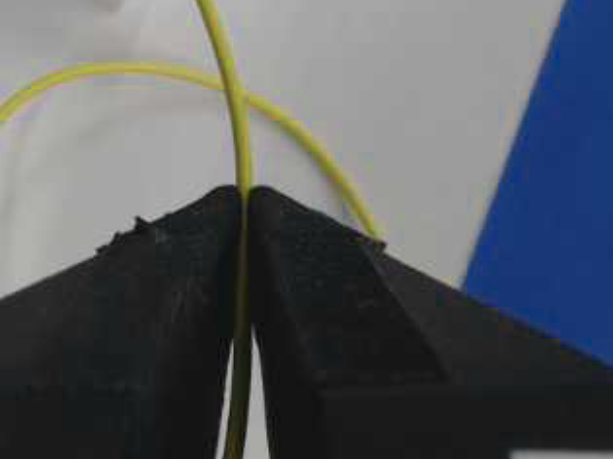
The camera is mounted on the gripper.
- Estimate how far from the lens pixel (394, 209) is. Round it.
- 0.26 m
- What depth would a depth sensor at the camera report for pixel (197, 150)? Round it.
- 0.25 m
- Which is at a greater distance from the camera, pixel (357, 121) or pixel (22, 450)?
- Pixel (357, 121)
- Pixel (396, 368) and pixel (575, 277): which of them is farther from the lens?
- Pixel (575, 277)
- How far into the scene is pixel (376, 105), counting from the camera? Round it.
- 0.26 m
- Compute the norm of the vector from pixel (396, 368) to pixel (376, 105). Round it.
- 0.18 m
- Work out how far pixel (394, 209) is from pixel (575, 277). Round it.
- 0.05 m
